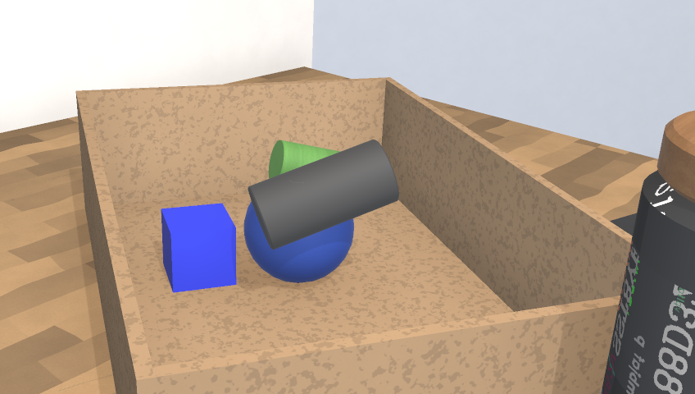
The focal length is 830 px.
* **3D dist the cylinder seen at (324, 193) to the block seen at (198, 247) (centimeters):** 7.9
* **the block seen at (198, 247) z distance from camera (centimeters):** 41.3
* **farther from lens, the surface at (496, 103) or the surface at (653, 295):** surface at (496, 103)
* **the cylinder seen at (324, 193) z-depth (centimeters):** 37.4
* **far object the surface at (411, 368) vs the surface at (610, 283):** surface at (610, 283)
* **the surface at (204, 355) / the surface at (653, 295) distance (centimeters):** 20.5
